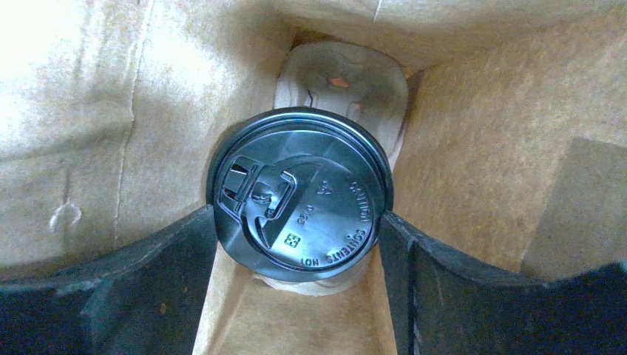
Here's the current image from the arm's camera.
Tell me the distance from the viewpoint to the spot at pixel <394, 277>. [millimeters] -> roughly 117 mm
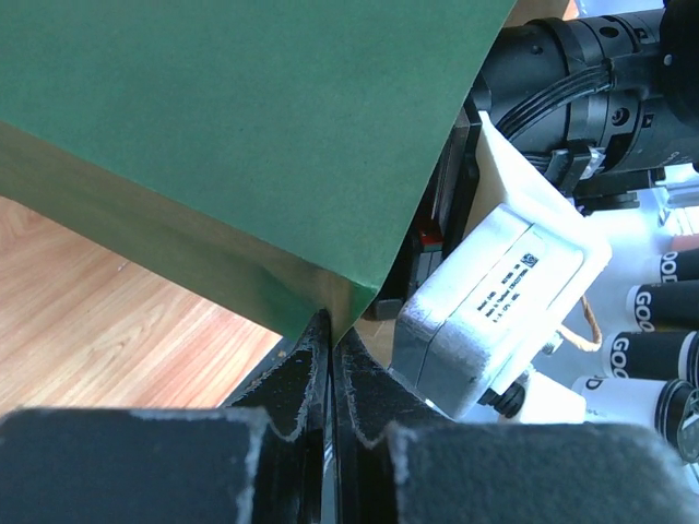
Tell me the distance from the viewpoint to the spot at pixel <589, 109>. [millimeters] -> roughly 160 mm
